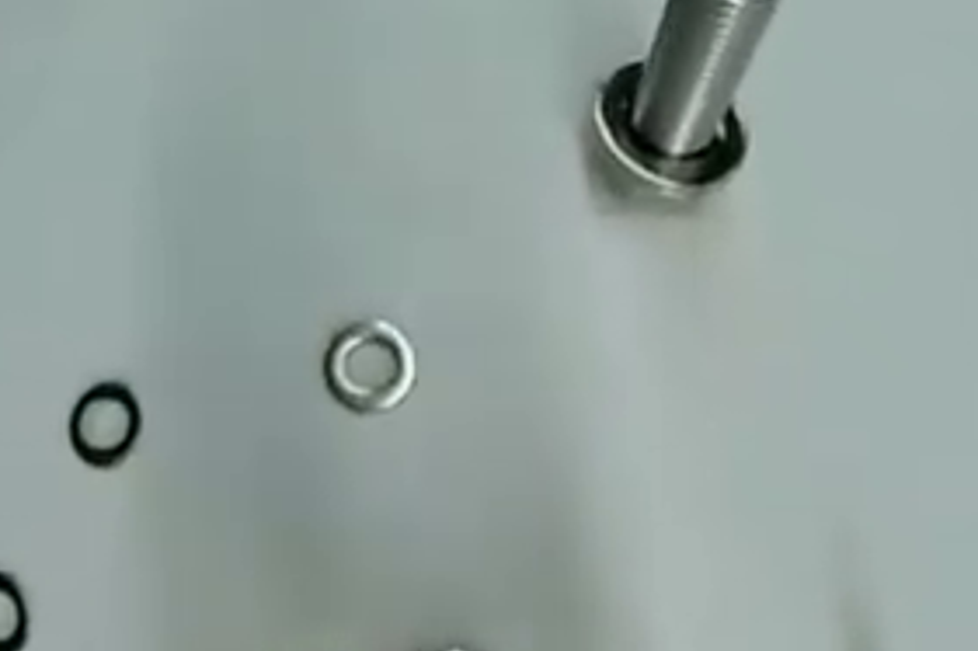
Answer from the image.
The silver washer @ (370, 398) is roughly 1.8 cm across.
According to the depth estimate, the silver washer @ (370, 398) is 15.2 cm from the camera.
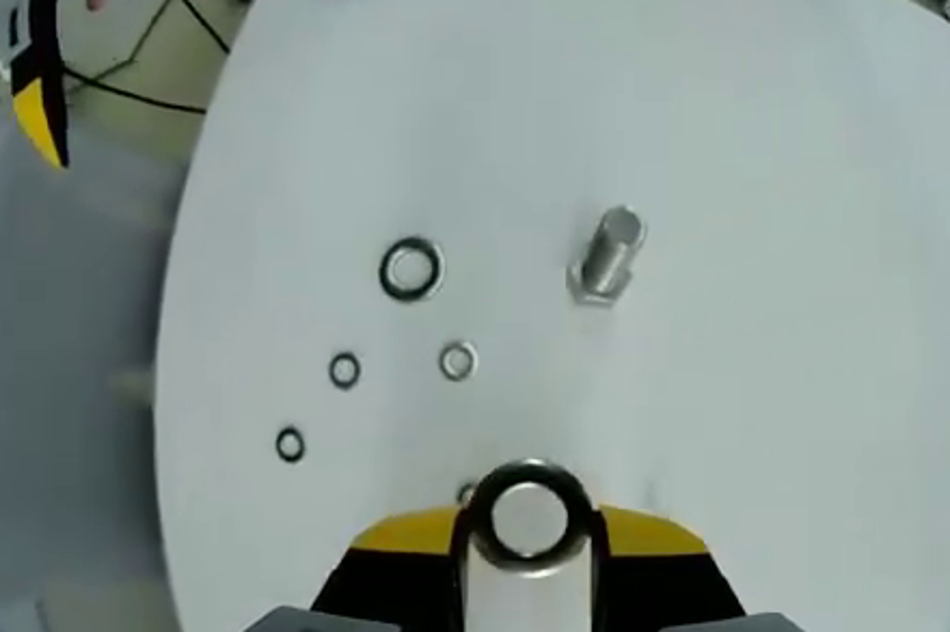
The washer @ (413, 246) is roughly 3.6 cm across.
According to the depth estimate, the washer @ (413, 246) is 24.0 cm from the camera.
